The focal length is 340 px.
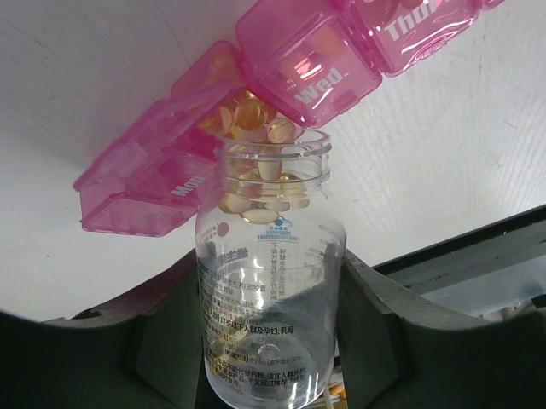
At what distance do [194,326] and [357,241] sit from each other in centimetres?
17.9

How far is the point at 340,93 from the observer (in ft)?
0.330

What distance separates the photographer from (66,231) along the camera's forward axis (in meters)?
0.172

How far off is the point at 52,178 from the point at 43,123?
0.103 feet

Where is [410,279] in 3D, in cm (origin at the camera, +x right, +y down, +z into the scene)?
(14.9, 7.7, 36.6)

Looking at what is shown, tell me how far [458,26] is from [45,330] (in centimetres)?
11.5

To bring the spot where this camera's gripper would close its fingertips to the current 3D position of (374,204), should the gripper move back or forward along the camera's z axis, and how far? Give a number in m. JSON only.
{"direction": "forward", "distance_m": 0.066}

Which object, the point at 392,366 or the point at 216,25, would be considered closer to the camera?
the point at 392,366

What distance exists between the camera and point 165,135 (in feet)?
0.357

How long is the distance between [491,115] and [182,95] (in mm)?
146

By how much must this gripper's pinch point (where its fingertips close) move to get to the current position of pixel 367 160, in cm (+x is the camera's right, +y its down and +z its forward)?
(4.9, -4.3, 2.3)

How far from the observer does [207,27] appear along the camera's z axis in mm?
98

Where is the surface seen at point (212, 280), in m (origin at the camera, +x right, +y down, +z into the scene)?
(-0.019, 0.022, 0.104)

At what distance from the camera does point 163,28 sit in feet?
0.313

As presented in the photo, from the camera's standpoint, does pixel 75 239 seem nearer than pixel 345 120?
No

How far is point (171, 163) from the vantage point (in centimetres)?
11.4

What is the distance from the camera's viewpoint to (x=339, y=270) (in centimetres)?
11.4

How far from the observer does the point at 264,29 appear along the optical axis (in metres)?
0.092

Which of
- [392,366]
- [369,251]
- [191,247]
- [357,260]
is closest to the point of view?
[392,366]

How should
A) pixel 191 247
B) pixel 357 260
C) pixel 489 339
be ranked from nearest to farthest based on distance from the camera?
pixel 489 339 → pixel 357 260 → pixel 191 247

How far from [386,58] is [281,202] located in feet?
0.166

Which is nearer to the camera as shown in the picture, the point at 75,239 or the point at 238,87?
the point at 238,87

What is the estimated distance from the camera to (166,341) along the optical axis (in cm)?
8.4

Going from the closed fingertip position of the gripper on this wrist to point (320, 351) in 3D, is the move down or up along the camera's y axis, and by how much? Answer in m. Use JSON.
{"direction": "down", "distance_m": 0.029}

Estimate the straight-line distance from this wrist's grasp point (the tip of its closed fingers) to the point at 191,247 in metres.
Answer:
0.085

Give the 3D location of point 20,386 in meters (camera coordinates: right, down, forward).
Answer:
(-0.032, 0.022, 0.041)

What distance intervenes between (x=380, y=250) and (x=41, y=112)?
256mm
